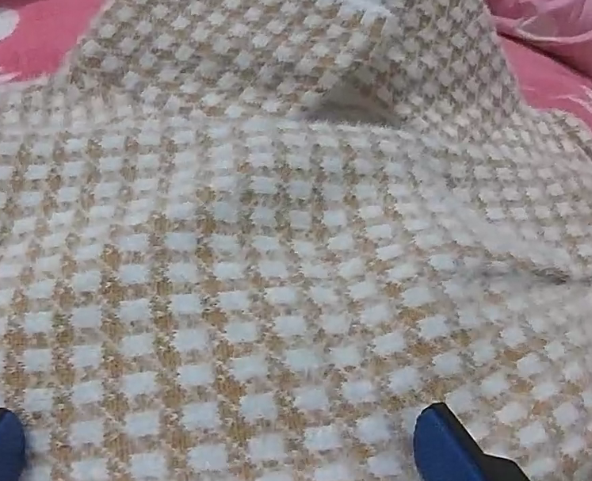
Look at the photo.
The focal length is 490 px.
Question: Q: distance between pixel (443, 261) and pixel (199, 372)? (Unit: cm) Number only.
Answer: 8.8

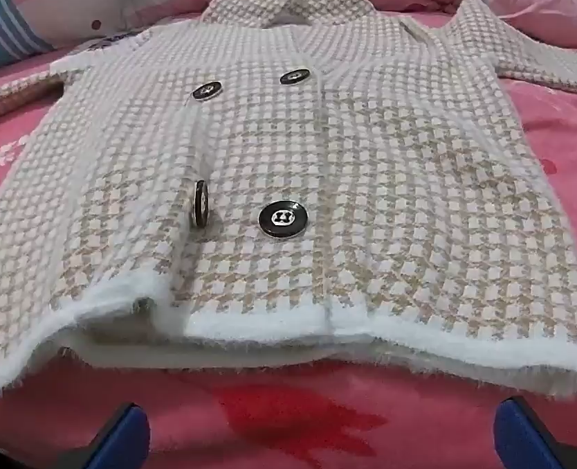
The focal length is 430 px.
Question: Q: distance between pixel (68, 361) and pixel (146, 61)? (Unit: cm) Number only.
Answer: 39.3

